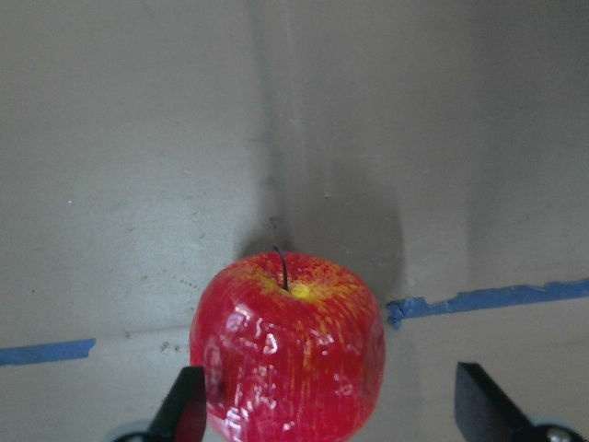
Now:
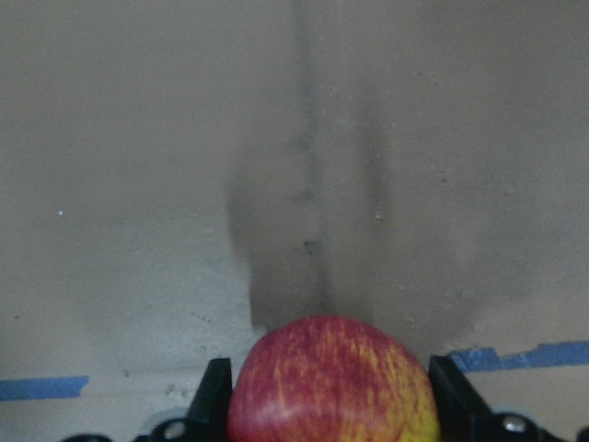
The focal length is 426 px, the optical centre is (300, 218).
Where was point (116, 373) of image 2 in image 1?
[118, 334]
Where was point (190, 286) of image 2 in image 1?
[179, 258]
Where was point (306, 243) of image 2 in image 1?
[271, 219]
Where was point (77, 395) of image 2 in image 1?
[86, 356]
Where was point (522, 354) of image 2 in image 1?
[445, 301]
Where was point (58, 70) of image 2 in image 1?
[66, 86]
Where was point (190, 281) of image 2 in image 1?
[178, 254]
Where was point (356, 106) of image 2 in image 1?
[305, 109]
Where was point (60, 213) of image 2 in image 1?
[69, 201]
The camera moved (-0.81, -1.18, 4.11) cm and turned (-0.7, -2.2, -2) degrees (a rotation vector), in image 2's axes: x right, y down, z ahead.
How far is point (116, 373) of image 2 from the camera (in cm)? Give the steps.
Same point in image 1: (118, 334)
Lens distortion: small
With the camera's turn undone = (118, 334) rotated by (0.7, 2.2, 2) degrees = (134, 321)
Disparity in y = 321 - 373 = -52 px
Pixels from centre = 321 - 218 = 103 px
Depth = (focal length · move down - pixels from centre · move ahead) / disparity = (426 · (-1.18) - 103 · 4.11) / (-52) = (-502.68 - 423.33) / (-52) = -926.01 / (-52) = 17.8 cm
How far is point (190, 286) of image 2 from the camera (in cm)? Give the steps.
Same point in image 1: (179, 258)
Lens distortion: small
With the camera's turn undone = (179, 258) rotated by (0.7, 2.2, 2) degrees = (195, 248)
Disparity in y = 248 - 286 = -38 px
Pixels from centre = 248 - 218 = 30 px
Depth = (focal length · move down - pixels from centre · move ahead) / disparity = (426 · (-1.18) - 30 · 4.11) / (-38) = (-502.68 - 123.3) / (-38) = -625.98 / (-38) = 16.5 cm
